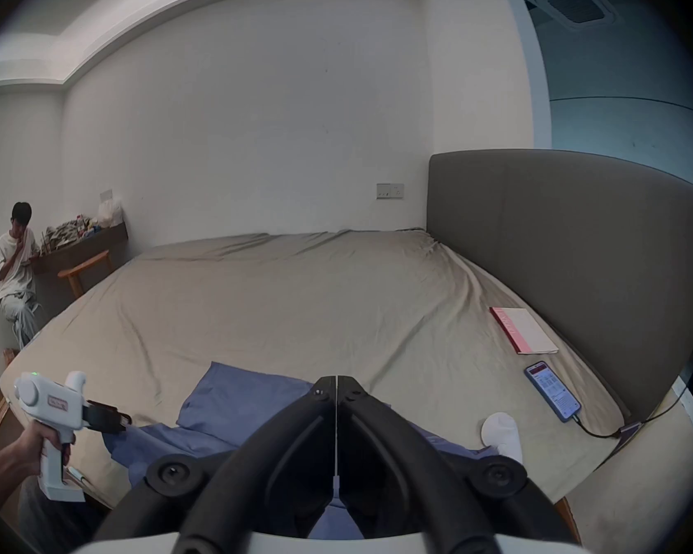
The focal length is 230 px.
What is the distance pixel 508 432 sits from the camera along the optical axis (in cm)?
27.0

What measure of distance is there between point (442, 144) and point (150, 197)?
1986mm

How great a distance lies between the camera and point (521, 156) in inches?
22.28

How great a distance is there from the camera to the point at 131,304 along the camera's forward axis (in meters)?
0.64

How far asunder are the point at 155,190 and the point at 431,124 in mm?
1913

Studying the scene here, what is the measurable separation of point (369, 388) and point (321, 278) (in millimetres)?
494

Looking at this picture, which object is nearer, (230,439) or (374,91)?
(230,439)

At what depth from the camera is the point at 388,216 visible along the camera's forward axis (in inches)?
57.33

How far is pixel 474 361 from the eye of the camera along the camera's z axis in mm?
452

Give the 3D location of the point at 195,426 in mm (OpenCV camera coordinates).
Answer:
(-263, 263, 297)

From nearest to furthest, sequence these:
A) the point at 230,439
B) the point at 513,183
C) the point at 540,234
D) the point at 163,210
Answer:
the point at 230,439, the point at 540,234, the point at 513,183, the point at 163,210

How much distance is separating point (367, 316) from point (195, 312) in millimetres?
529

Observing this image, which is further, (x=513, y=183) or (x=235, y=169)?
(x=235, y=169)

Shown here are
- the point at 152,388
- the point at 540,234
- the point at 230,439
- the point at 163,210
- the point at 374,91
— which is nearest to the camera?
the point at 230,439

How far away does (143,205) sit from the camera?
123.1 cm

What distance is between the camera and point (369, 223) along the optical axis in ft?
4.81

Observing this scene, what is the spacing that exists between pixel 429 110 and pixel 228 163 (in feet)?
4.30

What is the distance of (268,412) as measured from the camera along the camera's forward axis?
0.35 m

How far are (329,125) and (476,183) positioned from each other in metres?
0.88

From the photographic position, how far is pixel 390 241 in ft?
4.09

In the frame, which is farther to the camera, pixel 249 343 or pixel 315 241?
pixel 315 241

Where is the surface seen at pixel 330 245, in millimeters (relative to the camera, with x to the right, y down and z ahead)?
(-80, -165, 1198)

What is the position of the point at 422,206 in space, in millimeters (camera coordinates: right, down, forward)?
(503, -460, 1449)
